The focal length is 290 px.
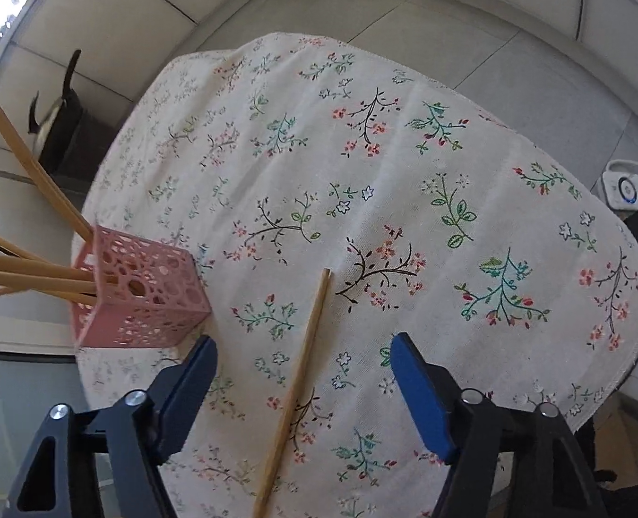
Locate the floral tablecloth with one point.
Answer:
(404, 180)

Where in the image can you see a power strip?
[626, 190]

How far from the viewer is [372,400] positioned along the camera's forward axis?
0.16 m

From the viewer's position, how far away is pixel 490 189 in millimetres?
146

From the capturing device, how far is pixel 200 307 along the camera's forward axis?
21.6cm

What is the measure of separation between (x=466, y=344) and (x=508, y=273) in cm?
4.6

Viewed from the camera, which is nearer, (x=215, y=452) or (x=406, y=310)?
(x=406, y=310)

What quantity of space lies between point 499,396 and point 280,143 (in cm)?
23.5

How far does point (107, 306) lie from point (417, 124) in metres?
0.23

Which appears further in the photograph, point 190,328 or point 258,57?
point 258,57

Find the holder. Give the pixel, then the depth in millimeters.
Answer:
(144, 296), 174 millimeters

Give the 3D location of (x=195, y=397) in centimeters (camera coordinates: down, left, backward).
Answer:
(4.8, 4.2, -8.6)

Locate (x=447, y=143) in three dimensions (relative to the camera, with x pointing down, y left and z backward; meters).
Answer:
(-0.073, -0.081, -0.161)

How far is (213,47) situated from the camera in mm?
819

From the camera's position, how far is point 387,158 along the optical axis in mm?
178

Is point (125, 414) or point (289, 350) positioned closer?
point (125, 414)

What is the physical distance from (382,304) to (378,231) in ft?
0.14

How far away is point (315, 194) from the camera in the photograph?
198 millimetres

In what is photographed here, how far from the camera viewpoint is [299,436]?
0.17 m

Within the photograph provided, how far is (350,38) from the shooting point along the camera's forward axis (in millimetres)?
546
